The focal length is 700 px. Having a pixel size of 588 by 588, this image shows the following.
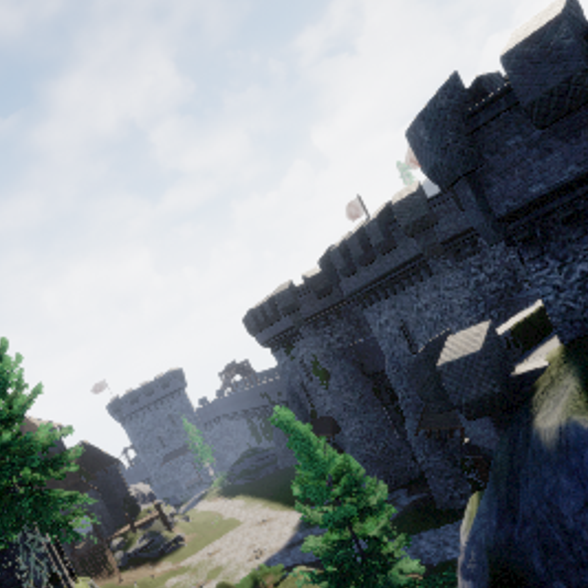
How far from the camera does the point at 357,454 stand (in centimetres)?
5469

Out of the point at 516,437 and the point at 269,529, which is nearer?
the point at 516,437

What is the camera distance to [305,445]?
80.7 feet

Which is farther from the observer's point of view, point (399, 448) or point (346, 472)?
point (399, 448)

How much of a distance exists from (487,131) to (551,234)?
2.89m

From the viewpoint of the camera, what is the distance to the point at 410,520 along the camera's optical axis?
1750 inches

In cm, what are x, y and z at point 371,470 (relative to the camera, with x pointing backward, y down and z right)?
(-5418, 1359, 567)

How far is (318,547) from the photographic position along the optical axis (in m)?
24.8

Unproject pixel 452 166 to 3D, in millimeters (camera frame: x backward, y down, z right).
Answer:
(-19004, -2781, 3535)

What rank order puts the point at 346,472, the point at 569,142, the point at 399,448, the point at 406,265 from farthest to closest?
the point at 399,448, the point at 406,265, the point at 346,472, the point at 569,142

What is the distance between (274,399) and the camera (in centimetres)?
7901

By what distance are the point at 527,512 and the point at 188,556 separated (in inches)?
1818

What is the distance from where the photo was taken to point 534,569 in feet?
57.2

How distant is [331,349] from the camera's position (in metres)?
56.1

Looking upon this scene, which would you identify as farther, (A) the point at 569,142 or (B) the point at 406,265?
(B) the point at 406,265

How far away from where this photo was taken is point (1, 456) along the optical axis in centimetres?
2045

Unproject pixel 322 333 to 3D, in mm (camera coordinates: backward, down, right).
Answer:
(-56162, 3429, 1875)

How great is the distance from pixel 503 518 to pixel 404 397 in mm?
25821

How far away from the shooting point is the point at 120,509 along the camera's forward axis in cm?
6587

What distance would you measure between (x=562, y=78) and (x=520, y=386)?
7314 mm

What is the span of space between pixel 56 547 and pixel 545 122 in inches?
957

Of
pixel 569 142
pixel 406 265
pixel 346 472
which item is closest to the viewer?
pixel 569 142

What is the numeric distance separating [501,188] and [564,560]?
878 centimetres
